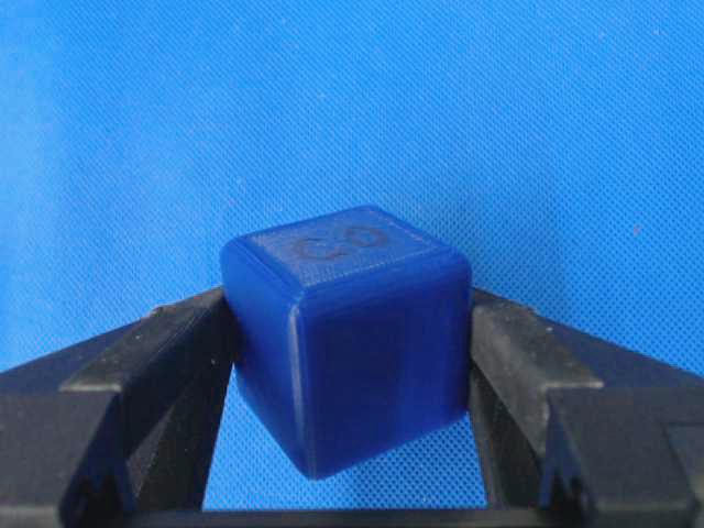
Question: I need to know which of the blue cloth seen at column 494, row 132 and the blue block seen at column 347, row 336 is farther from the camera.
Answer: the blue cloth

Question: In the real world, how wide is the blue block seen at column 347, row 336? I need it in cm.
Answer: around 4.9 cm

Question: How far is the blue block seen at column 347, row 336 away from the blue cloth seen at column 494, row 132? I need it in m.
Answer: around 0.101 m

